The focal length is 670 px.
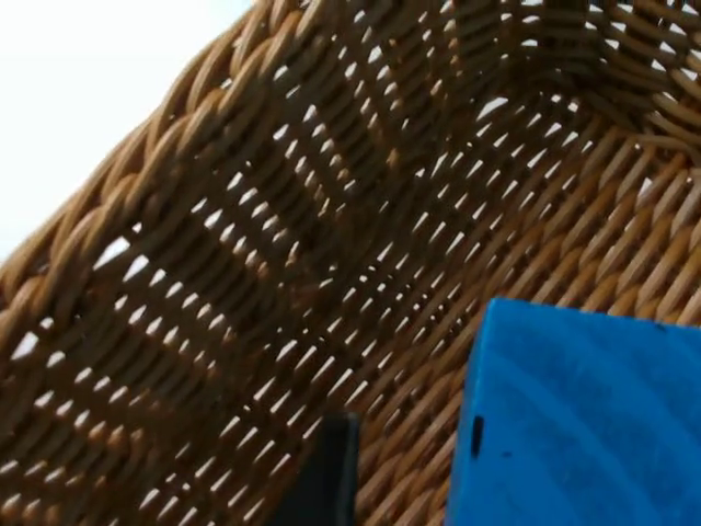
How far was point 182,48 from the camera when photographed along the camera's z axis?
1.263ft

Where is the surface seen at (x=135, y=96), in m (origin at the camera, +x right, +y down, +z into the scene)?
(-0.120, -0.104, 0.378)

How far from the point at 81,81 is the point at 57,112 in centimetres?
2.3

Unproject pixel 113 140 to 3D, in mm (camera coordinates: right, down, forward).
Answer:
(-130, -78, 370)

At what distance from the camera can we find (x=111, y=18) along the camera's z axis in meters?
0.398

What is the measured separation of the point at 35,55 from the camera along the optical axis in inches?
15.61

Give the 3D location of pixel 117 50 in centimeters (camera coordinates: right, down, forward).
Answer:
(-13.4, -13.4, 39.0)

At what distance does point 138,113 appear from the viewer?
37.4cm

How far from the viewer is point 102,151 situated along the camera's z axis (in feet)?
1.209

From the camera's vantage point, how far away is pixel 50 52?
0.396 meters

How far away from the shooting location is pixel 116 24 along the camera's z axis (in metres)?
0.396

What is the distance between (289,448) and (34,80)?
0.923 feet

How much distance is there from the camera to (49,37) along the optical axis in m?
0.399

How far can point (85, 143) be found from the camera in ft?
1.219

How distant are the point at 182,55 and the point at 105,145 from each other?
0.068 m
